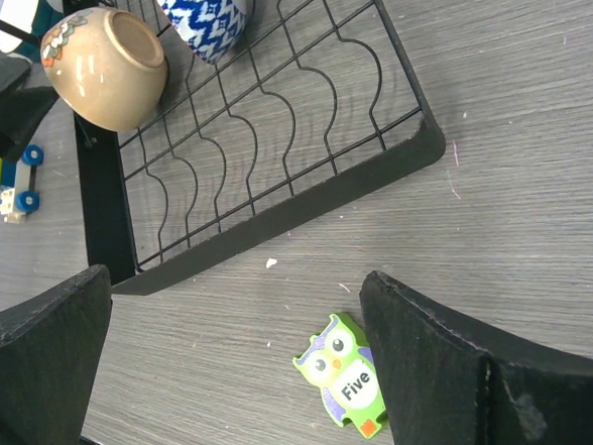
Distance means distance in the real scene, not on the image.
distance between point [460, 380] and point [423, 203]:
21.8 cm
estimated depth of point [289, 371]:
32.4 cm
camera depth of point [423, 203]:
29.4 cm
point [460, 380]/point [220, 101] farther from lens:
point [220, 101]
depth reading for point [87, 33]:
33.9 cm
